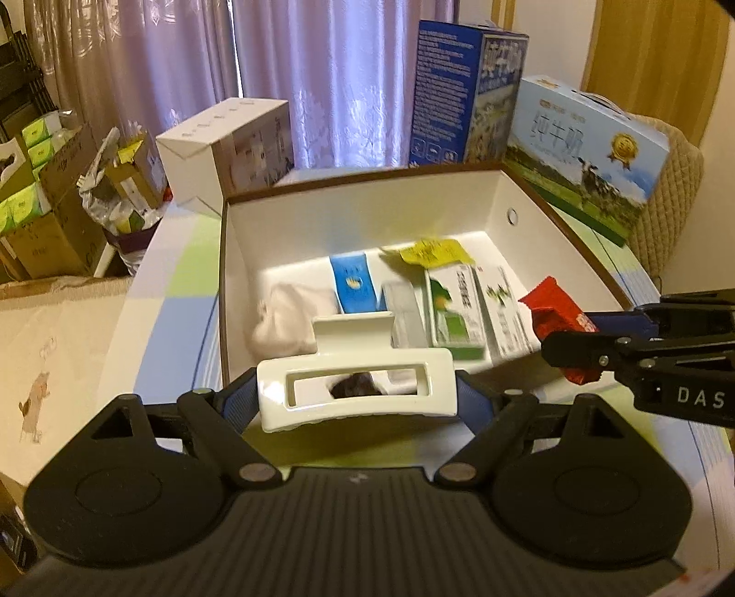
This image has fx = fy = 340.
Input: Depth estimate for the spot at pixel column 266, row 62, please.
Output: 111.5 centimeters
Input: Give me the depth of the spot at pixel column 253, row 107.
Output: 47.9 centimeters
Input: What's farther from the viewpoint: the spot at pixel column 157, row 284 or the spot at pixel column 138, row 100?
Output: the spot at pixel column 138, row 100
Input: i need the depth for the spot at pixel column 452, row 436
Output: 29.7 centimeters
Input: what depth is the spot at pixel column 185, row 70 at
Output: 105.8 centimeters
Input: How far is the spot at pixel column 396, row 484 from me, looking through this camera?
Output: 5.7 centimeters
